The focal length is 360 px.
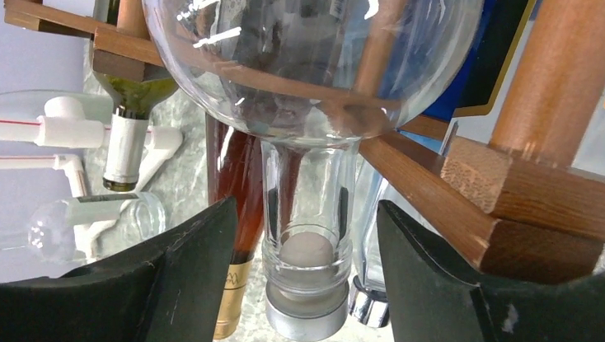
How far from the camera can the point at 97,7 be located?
0.261 metres

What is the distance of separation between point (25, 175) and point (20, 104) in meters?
0.385

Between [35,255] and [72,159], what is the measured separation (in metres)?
0.357

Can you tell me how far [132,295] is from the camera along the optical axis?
0.223ft

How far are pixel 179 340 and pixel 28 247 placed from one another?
0.518m

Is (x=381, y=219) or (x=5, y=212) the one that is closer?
(x=381, y=219)

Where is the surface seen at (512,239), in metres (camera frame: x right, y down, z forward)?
(0.034, 0.011, 0.057)

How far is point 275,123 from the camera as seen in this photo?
10.0 centimetres

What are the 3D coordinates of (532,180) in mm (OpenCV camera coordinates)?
(36, 1, 54)

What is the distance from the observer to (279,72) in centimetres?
9.0

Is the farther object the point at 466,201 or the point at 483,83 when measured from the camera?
the point at 483,83

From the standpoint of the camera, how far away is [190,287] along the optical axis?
0.096 meters

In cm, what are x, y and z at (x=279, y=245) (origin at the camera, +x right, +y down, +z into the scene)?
(-0.8, 2.7, 13.3)

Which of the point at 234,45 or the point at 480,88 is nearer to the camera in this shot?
the point at 234,45

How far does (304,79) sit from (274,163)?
39 mm

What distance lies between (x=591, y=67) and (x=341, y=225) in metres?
0.092

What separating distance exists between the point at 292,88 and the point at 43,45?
894 mm

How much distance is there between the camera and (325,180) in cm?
12.1

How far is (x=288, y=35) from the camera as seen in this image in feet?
0.278

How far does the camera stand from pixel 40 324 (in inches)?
2.00

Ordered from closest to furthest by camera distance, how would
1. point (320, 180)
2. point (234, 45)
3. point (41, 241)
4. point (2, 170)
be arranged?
point (234, 45)
point (320, 180)
point (41, 241)
point (2, 170)

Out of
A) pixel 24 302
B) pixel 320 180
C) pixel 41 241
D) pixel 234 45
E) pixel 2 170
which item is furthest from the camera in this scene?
pixel 2 170

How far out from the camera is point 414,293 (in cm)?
8.4
